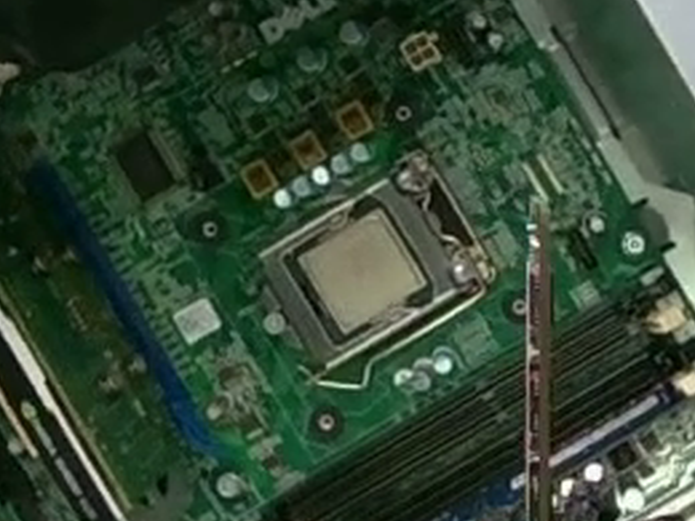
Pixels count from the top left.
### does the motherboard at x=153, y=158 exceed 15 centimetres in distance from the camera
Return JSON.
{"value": true}

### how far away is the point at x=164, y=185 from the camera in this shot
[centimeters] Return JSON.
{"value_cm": 35.9}

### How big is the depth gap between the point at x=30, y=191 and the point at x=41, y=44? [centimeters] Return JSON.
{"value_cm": 7.5}

